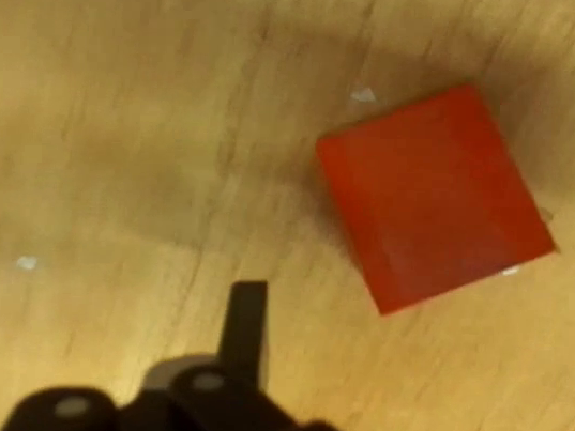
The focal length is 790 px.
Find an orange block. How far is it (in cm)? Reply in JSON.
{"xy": [442, 219], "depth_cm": 17.4}
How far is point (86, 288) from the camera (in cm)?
19.8
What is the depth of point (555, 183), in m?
0.208
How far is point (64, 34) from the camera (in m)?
0.159
